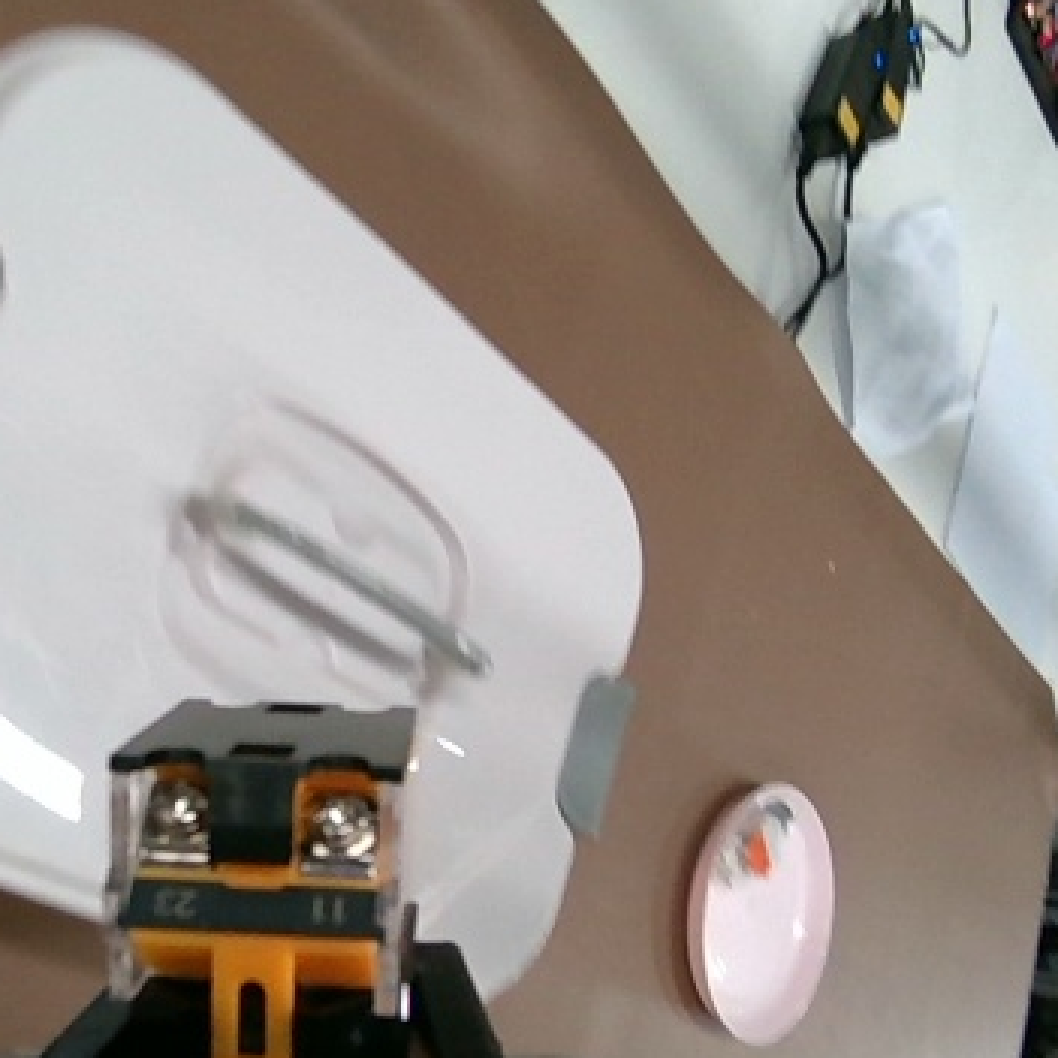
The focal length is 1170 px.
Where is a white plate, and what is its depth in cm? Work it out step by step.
Position in the image: (764, 905)
Opposite edges: (747, 1040), (775, 785)
Apparent size = sqrt((775 - 747)^2 + (1040 - 785)^2) = 257 px
True size: about 18.1 cm
Depth = focal length * true size / apparent size = 1170 * 18.1 / 257 = 82.4 cm
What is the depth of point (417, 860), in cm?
40.5
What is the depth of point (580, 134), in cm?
70.8
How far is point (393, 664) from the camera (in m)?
0.40
